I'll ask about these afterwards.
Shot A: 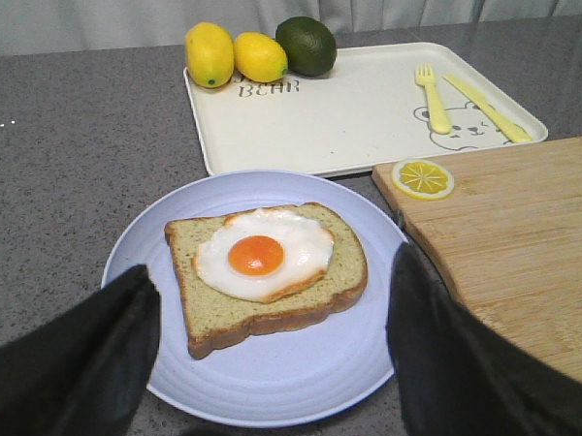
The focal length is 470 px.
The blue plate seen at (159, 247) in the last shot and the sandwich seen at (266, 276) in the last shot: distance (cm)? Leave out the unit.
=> 9.7
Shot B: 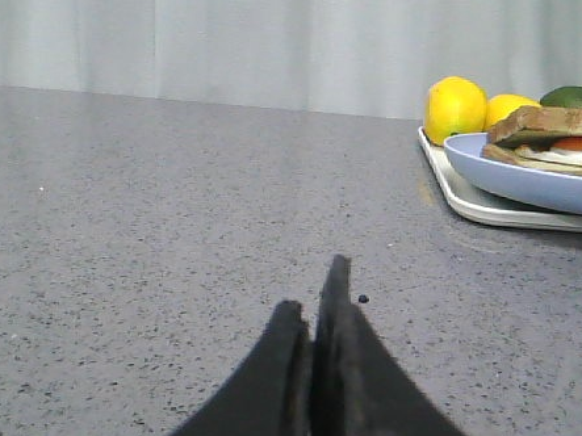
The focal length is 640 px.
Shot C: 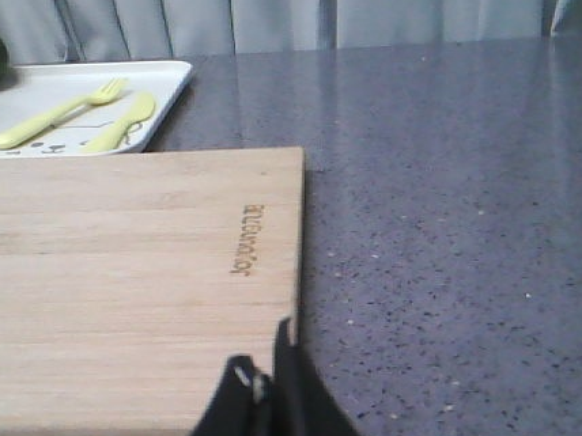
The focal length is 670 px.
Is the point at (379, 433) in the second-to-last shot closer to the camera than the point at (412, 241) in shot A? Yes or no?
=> yes
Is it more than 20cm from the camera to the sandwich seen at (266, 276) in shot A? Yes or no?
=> yes
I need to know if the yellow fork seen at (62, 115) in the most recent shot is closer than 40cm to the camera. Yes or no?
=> no
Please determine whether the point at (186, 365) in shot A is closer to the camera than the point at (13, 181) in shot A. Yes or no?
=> yes
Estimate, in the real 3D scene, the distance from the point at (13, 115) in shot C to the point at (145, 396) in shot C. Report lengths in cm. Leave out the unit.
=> 42.1
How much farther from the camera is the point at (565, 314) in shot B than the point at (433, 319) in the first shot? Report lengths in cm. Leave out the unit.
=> 24.5
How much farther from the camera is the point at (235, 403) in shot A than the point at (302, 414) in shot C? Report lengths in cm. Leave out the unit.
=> 20.3
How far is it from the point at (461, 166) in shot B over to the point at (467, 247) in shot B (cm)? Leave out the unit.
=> 7.7
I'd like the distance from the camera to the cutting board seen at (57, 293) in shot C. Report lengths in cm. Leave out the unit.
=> 27.5
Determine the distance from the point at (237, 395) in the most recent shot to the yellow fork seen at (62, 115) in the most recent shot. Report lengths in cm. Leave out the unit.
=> 48.2
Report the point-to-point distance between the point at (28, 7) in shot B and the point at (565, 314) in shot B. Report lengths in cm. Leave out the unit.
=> 67.7
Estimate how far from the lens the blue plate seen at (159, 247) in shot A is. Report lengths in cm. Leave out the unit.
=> 37.3
